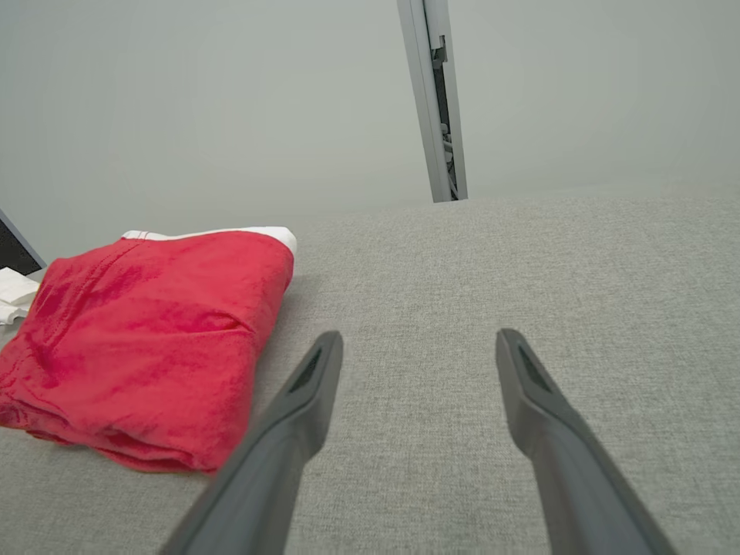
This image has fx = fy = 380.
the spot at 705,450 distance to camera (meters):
0.133
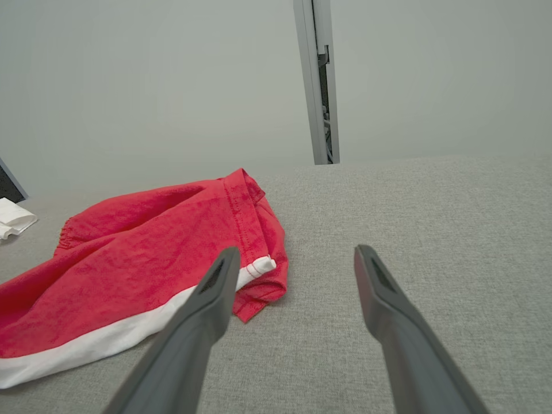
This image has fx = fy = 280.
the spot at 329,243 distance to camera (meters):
0.252
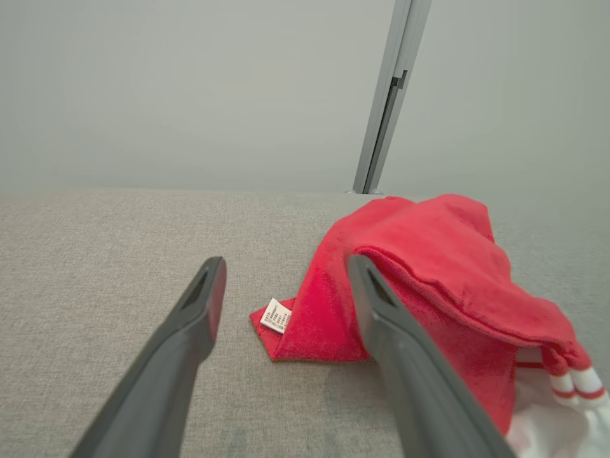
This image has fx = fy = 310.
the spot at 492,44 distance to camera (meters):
0.632
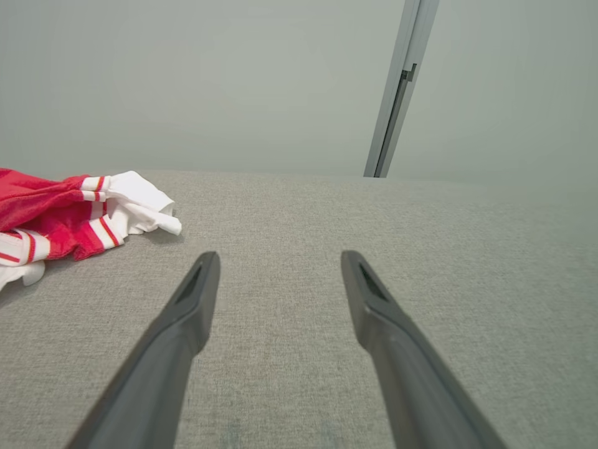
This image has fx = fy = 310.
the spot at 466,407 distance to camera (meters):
0.056
